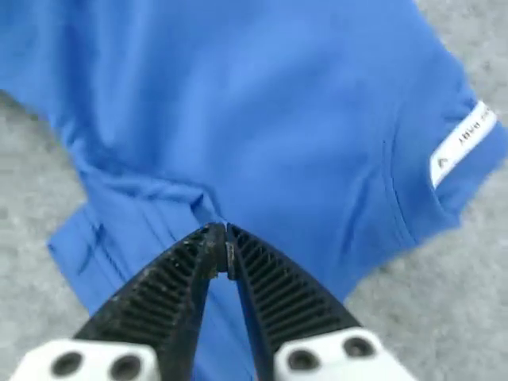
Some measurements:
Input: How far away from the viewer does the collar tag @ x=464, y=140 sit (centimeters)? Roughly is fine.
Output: Roughly 18 cm
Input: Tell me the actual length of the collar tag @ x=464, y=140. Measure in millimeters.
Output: Roughly 47 mm
